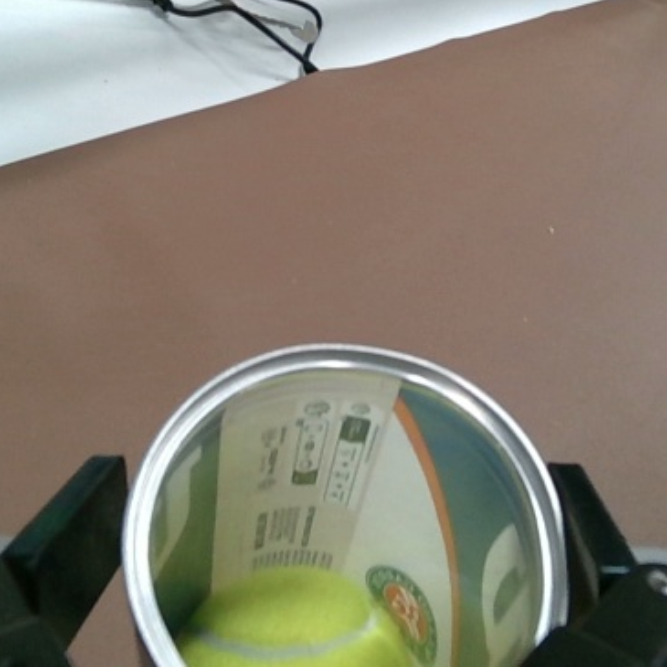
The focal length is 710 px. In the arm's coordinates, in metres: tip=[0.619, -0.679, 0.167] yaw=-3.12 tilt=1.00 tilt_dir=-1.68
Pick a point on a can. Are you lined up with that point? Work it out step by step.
Can: at (362, 465)
Going straight down, the gripper lands at: (323, 558)
Error right in the image ≈ 0.005 m
Error up in the image ≈ 0.007 m
Image right, in the arm's axes = (cos(yaw), sin(yaw)) = (cos(-3.12), sin(-3.12)) = (-1.000, -0.022)
Image up, in the arm's axes = (-sin(yaw), cos(yaw)) = (0.022, -1.000)
Move = error right · image right + error up · image up = 0.005 · (-1.000, -0.022) + 0.007 · (0.022, -1.000) = (-0.005, -0.007) m
Goal = tip + move = (0.619, -0.679) + (-0.005, -0.007) = (0.614, -0.686) m
Length of the move = √((-0.005)² + (-0.007)²) = 0.009 m
Lined up (within 0.02 m)? 0.009 < 0.02, so yes
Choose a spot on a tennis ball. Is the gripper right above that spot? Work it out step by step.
Tennis ball: at (293, 616)
Going straight down, the gripper lands at: (323, 558)
Error right in the image ≈ -0.005 m
Error up in the image ≈ -0.009 m
Image right, in the arm's axes = (cos(yaw), sin(yaw)) = (cos(-3.12), sin(-3.12)) = (-1.000, -0.022)
Image up, in the arm's axes = (-sin(yaw), cos(yaw)) = (0.022, -1.000)
Move = error right · image right + error up · image up = -0.005 · (-1.000, -0.022) + (-0.009) · (0.022, -1.000) = (0.005, 0.009) m
Goal = tip + move = (0.619, -0.679) + (0.005, 0.009) = (0.624, -0.670) m
Length of the move = √(0.005² + 0.009²) = 0.010 m
Lined up (within 0.02 m)? 0.010 < 0.02, so yes
